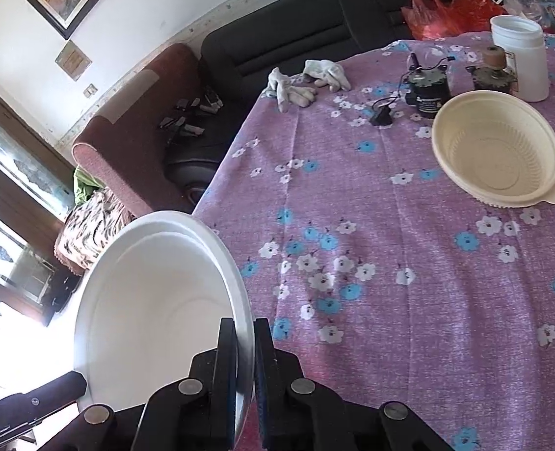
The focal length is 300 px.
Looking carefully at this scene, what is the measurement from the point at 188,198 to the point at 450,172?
4.689 ft

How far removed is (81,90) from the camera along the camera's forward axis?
78.89 inches

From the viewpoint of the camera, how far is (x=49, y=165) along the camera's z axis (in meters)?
2.518

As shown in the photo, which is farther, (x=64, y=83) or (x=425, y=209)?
(x=64, y=83)

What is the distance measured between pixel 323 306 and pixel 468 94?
0.282 m

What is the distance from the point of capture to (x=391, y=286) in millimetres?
259

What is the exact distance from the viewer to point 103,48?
167.1 centimetres

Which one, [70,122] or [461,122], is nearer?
[461,122]

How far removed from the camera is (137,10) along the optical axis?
4.673 ft

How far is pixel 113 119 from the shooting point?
3.772 feet

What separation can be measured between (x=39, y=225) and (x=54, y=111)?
3.871 feet

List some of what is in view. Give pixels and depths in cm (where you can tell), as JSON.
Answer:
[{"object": "cream bowl", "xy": [498, 155]}, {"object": "white jar", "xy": [523, 57]}, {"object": "purple flowered tablecloth", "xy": [415, 302], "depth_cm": 23.8}]

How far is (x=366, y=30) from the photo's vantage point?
43.30 inches

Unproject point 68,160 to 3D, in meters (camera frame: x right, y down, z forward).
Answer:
(-2.284, -0.784, 2.724)

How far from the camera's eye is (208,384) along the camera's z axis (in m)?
0.077

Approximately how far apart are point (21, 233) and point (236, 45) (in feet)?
8.580

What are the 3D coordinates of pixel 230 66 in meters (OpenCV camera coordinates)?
(-0.227, -0.862, 1.454)
